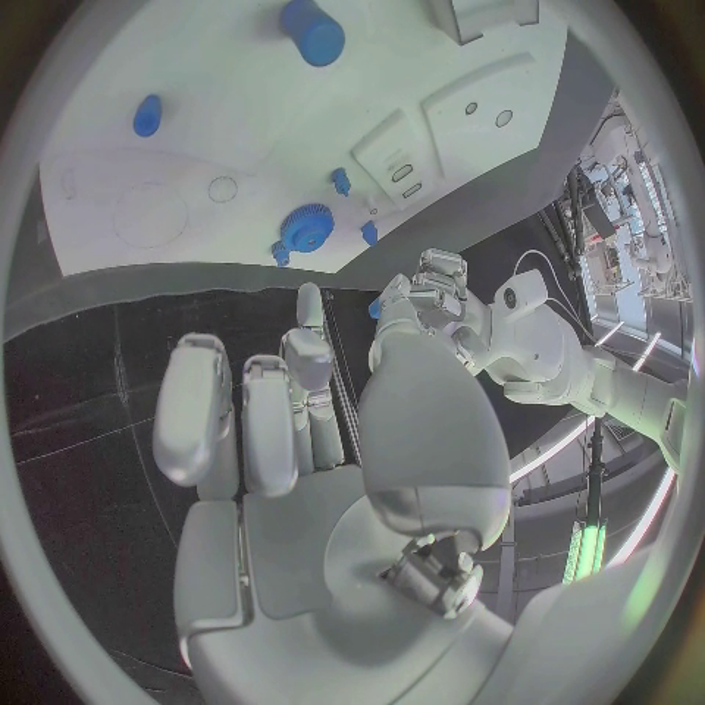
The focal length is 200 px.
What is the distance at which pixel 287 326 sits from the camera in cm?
83.3

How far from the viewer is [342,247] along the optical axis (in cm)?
28.8

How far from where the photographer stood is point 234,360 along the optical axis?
67.6cm

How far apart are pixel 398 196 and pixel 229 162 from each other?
18.0cm

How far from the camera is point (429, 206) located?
0.818 ft

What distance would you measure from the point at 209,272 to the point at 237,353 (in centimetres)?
55.7

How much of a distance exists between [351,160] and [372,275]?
0.34 m

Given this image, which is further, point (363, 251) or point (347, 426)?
point (347, 426)

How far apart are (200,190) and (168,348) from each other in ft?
2.10

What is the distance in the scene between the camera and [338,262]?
0.33 metres

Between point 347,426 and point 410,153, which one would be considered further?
point 347,426

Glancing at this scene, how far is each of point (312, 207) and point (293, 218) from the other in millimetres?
21

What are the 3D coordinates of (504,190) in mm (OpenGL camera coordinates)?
(279, 229, -239)

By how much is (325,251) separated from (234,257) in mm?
131

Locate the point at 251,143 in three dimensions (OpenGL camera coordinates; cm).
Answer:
(-5.8, 10.3, -8.7)

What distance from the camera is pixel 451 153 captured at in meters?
0.15

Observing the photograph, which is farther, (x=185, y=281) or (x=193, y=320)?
(x=193, y=320)

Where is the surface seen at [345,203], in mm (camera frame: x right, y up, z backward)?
(-1, 132, -196)

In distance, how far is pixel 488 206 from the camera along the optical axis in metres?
0.29

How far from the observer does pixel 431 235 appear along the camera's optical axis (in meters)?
0.35

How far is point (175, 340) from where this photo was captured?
52.4 centimetres

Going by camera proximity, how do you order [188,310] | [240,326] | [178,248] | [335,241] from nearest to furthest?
[178,248], [335,241], [188,310], [240,326]

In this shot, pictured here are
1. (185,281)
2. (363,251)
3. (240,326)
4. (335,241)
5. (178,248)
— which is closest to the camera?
(178,248)
